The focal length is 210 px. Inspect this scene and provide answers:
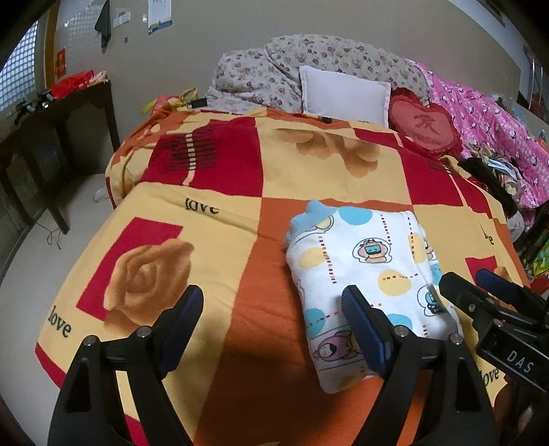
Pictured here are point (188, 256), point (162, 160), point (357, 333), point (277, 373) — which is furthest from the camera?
point (162, 160)

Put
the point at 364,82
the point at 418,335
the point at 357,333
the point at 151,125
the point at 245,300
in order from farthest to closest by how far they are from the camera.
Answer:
1. the point at 364,82
2. the point at 151,125
3. the point at 245,300
4. the point at 418,335
5. the point at 357,333

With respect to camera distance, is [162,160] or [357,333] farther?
[162,160]

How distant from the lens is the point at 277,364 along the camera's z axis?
147 mm

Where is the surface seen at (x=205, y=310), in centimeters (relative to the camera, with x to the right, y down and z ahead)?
(-6.2, 7.3, 17.7)

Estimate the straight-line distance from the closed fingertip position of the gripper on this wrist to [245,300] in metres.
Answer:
0.069

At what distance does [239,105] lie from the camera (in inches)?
29.15

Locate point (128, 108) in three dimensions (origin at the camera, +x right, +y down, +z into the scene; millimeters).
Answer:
(-1077, -916, 1105)

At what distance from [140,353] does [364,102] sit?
0.941 meters

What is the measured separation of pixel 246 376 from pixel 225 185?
26.0 centimetres

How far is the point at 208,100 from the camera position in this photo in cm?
80.9

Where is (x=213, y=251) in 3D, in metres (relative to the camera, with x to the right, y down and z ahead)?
(-0.065, 0.023, 0.225)

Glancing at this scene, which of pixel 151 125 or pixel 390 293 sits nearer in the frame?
pixel 390 293

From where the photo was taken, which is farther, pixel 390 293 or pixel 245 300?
pixel 245 300

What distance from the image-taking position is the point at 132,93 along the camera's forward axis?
3.365ft

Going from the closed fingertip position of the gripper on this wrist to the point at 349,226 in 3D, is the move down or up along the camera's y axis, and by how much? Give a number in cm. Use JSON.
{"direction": "up", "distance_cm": 3.8}

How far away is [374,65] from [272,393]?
1.144m

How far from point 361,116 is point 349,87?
146 mm

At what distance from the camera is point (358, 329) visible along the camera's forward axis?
86 millimetres

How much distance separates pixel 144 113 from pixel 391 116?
141.6cm

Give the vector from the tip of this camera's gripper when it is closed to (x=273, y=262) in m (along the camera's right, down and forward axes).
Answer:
(0.001, -0.001, 0.089)

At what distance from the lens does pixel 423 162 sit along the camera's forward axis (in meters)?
0.310

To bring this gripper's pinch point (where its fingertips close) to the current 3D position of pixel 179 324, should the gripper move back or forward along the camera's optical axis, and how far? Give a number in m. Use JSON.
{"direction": "back", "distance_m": 0.052}

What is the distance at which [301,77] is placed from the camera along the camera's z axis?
710mm

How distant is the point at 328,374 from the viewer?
0.360 ft

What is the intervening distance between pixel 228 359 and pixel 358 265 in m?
0.129

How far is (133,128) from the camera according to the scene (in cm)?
122.8
